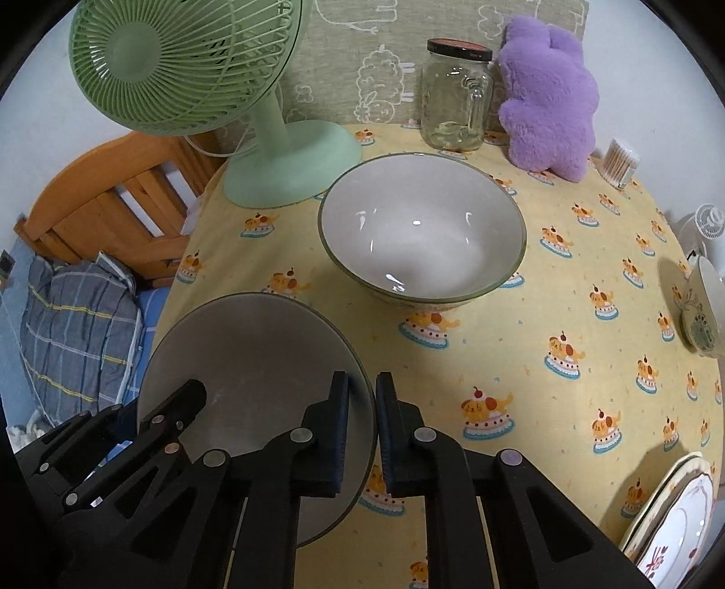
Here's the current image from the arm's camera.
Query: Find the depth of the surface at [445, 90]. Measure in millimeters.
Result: 217 millimeters.
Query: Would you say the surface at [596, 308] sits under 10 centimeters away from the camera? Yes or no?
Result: No.
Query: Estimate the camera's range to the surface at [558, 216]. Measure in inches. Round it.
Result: 9 inches.
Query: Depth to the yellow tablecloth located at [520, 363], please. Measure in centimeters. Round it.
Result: 18 centimeters.
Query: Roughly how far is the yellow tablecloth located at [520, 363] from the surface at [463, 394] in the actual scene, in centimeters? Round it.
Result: 5 centimeters.
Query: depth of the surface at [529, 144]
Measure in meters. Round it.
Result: 0.24 meters.
